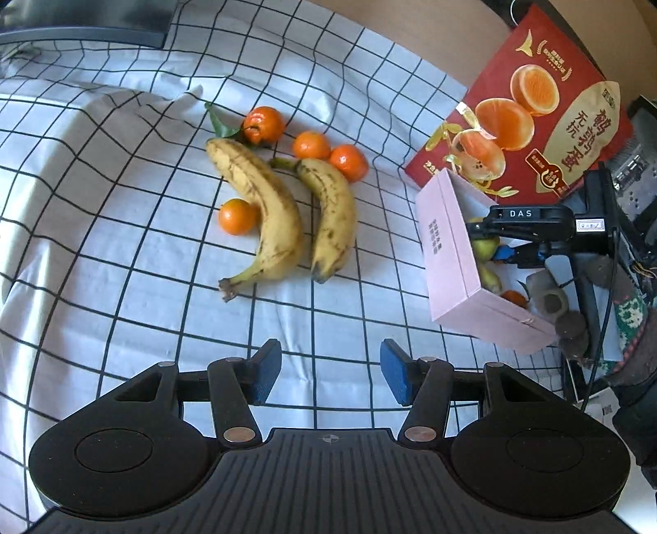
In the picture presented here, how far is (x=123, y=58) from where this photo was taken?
0.849 feet

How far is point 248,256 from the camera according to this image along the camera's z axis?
24.0cm

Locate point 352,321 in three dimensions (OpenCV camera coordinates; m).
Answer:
(0.019, 0.042, 0.252)

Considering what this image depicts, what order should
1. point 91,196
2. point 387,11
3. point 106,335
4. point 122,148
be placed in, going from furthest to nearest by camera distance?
point 387,11
point 122,148
point 91,196
point 106,335

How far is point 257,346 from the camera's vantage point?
20.4cm

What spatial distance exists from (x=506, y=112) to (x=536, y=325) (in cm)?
27.8

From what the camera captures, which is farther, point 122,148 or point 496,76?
point 496,76

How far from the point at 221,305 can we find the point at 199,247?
5.2cm

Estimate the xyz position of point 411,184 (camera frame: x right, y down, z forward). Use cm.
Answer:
(12.4, -13.0, 43.9)

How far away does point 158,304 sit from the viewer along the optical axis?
7.30 inches

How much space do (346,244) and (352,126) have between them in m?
0.210

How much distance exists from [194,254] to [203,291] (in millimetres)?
32

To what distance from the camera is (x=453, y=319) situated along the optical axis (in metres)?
0.287

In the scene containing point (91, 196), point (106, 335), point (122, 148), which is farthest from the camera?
point (122, 148)

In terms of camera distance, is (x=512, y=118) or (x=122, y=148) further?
(x=512, y=118)

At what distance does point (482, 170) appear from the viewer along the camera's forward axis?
15.12 inches

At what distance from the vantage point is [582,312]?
0.666 ft

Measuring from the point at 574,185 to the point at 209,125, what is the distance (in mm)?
542

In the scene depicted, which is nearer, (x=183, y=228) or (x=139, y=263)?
(x=139, y=263)

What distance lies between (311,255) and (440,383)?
19.9 centimetres

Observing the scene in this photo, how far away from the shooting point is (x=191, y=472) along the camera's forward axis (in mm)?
47

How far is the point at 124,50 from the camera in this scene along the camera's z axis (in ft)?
0.831

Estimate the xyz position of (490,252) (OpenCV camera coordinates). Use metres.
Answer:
(0.180, -0.020, 0.310)
